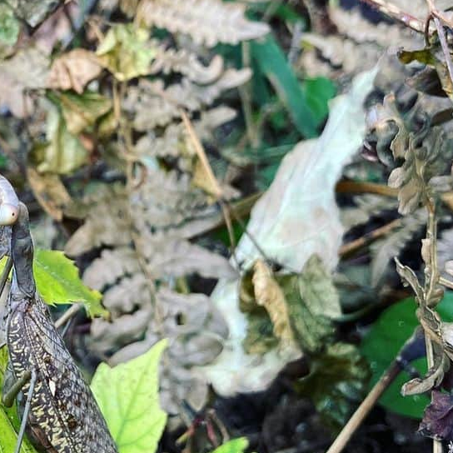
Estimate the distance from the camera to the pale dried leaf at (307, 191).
23.7 centimetres.

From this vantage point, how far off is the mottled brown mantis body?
18.8 centimetres.

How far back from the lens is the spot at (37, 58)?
24.3 centimetres.

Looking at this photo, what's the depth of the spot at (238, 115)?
28.5 centimetres.

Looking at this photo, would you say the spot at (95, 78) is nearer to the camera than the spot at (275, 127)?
Yes.

